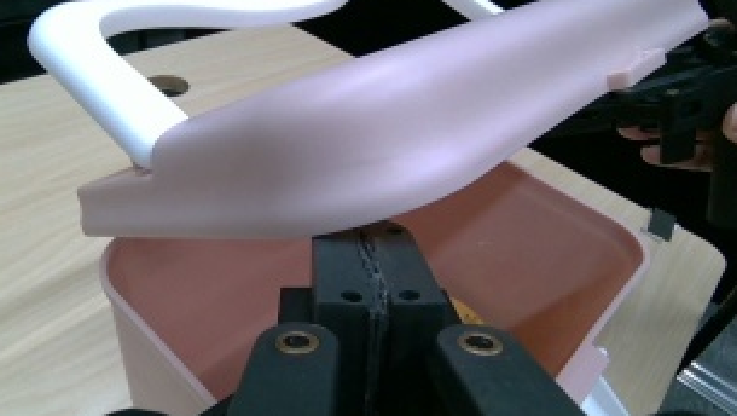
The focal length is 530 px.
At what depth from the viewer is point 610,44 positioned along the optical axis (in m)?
0.186

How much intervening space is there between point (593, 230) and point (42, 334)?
0.319 m

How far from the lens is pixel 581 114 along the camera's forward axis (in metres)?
0.311

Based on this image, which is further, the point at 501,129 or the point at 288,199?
the point at 501,129

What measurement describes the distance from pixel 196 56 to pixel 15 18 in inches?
30.72

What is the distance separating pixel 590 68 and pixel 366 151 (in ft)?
0.367

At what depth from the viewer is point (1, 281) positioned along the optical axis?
1.030 feet

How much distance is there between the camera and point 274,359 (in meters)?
0.066

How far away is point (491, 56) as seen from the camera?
0.122 meters

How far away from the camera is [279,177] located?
9.8 centimetres

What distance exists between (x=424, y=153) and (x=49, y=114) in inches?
19.00

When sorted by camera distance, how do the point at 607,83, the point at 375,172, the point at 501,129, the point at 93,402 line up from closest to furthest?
the point at 375,172, the point at 501,129, the point at 607,83, the point at 93,402

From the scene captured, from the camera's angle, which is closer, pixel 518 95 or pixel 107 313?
pixel 518 95

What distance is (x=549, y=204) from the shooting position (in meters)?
0.299

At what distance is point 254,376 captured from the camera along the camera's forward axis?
0.062m

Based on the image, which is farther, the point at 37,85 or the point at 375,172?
the point at 37,85

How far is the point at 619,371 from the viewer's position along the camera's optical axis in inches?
14.68

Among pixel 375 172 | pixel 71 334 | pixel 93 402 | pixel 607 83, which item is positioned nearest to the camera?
pixel 375 172

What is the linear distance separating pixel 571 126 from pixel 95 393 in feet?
1.015

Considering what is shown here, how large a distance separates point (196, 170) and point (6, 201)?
339 mm

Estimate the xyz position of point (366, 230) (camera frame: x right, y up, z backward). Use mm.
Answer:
(-1, -5, -108)

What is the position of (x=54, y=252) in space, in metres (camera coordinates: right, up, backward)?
(-0.219, -0.031, -0.342)

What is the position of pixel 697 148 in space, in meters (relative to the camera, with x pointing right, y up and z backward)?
(0.185, 0.033, -0.320)
